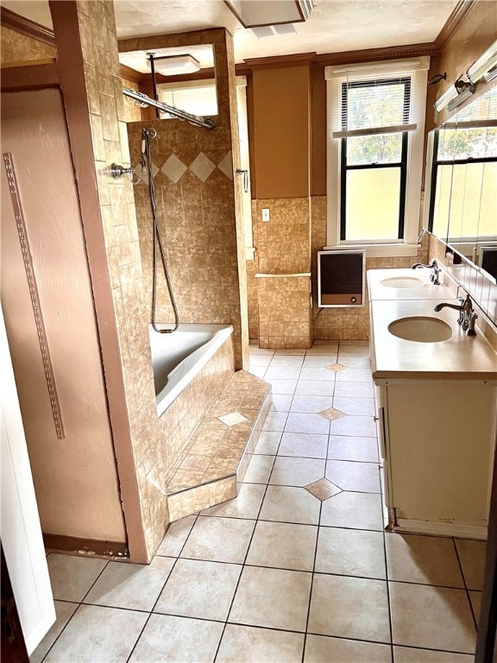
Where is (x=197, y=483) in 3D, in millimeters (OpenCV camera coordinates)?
(-261, 775, 2393)

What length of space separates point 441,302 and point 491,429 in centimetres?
112

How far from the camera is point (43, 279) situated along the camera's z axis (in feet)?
5.93

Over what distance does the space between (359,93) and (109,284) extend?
3523mm

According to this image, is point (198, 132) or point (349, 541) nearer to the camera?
point (349, 541)

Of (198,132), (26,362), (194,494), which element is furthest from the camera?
(198,132)

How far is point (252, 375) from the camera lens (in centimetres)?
378

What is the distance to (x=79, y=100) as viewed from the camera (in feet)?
5.28

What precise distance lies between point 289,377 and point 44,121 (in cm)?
288

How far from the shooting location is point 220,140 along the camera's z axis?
3.44 meters

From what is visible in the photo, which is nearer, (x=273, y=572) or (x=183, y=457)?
(x=273, y=572)

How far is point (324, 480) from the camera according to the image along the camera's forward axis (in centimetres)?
263

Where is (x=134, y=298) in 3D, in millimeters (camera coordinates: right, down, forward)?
(-474, -138, 1952)

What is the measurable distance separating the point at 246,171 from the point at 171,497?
2.50 meters

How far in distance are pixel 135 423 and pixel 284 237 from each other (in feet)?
9.91

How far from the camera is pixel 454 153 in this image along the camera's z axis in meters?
2.93

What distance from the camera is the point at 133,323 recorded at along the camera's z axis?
1940mm

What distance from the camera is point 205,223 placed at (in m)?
3.61

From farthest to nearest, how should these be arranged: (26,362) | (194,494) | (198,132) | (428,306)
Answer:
(198,132) → (428,306) → (194,494) → (26,362)

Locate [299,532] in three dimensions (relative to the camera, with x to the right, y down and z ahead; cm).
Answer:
(24, 96, 224)

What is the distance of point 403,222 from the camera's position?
14.8 ft

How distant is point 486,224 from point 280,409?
1.90 meters

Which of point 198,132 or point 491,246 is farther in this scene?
point 198,132
